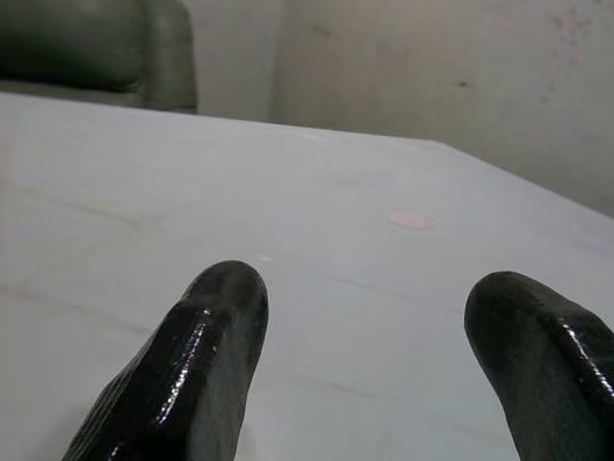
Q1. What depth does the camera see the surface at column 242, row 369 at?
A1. 3.3 in

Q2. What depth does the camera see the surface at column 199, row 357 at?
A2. 2.6 in

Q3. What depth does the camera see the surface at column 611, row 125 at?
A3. 32.0 in

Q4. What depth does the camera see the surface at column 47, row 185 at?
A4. 15.7 in

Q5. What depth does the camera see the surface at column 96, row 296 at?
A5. 10.6 in

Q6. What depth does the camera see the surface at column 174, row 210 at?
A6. 15.6 in

